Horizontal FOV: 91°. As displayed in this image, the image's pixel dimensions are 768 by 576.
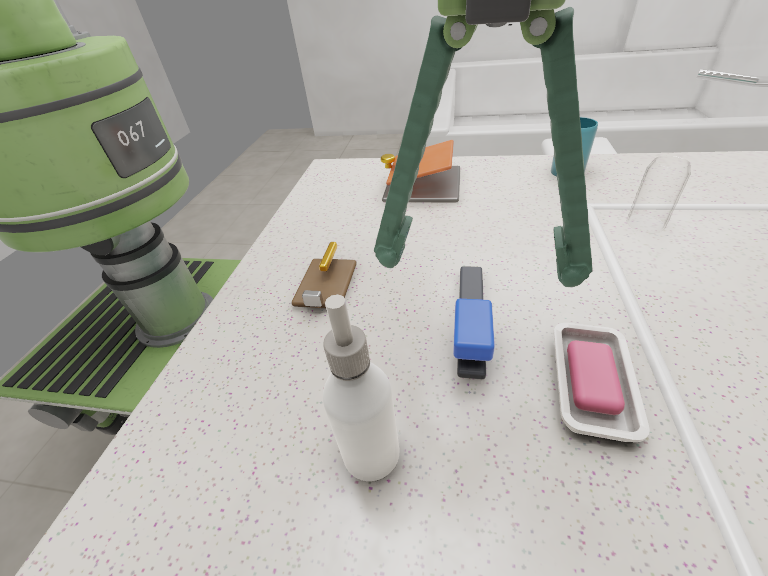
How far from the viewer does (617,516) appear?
29.6 cm

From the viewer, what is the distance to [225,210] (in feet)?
8.266

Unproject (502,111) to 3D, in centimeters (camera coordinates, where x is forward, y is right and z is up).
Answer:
(285.6, 89.2, 132.8)

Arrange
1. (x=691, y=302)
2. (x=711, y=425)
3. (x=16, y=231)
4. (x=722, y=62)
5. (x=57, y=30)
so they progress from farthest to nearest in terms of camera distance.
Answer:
(x=722, y=62), (x=16, y=231), (x=57, y=30), (x=691, y=302), (x=711, y=425)

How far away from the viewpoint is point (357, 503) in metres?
0.319

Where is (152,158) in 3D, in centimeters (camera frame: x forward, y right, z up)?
(67.4, -41.1, 23.0)

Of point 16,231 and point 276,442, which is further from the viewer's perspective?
point 16,231

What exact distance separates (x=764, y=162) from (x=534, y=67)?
7.786ft

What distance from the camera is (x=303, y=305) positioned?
50.1 centimetres

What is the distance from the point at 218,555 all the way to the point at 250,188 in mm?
2739

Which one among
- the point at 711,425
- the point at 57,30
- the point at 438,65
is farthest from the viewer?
the point at 57,30

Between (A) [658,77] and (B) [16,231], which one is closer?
(B) [16,231]

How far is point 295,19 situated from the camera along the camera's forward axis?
2853 mm

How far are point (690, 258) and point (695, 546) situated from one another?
37.6 cm

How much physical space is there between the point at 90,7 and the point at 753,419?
4088 mm

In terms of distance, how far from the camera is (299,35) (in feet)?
9.578

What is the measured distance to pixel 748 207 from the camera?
0.581 meters

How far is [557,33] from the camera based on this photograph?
219 mm

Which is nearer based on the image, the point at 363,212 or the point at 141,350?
the point at 363,212

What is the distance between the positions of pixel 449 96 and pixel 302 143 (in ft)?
5.111

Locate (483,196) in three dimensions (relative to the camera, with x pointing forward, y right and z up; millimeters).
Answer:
(684, 179, 165)

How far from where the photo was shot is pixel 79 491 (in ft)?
1.141

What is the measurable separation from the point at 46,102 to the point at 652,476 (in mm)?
837
